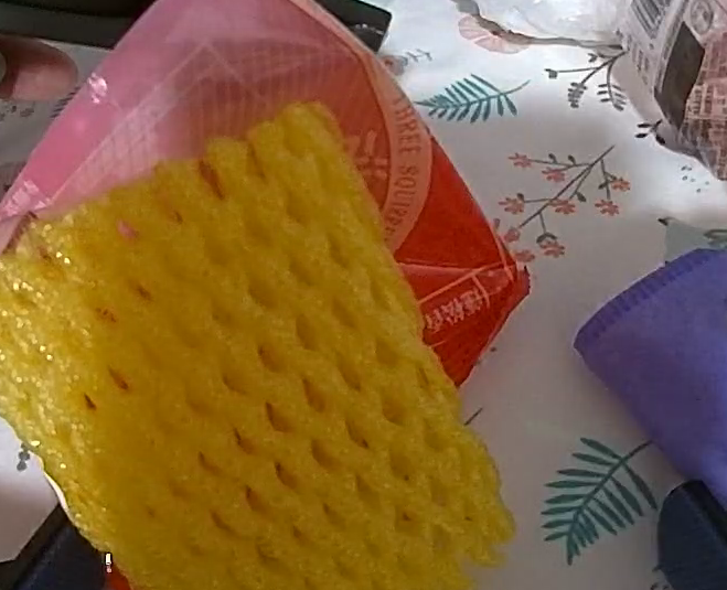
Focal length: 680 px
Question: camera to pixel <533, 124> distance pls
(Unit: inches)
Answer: Roughly 6.8 in

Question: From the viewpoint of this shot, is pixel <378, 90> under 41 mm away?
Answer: No

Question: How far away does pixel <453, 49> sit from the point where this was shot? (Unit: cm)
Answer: Roughly 19.4 cm

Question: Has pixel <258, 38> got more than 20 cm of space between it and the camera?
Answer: No

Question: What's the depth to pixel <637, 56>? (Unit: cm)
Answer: Roughly 15.5 cm

